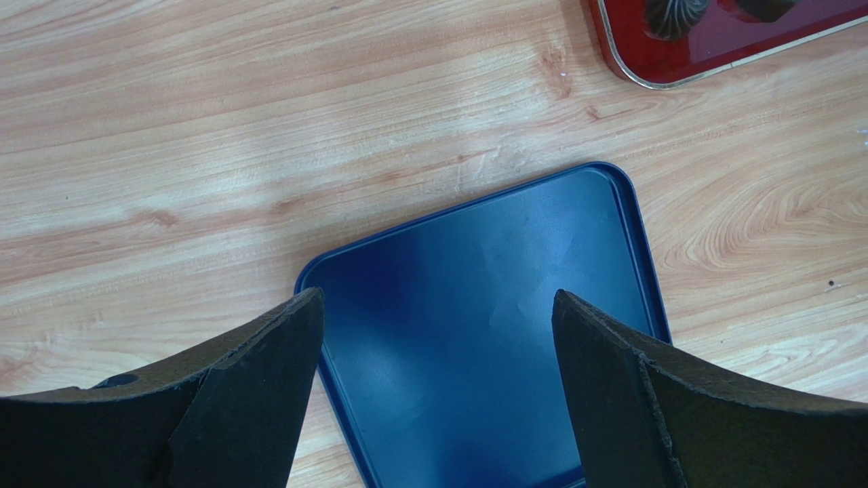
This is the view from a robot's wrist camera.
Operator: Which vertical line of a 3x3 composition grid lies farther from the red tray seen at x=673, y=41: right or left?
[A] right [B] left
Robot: [B] left
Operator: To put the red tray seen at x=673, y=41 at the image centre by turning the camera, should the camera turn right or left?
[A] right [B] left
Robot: [A] right
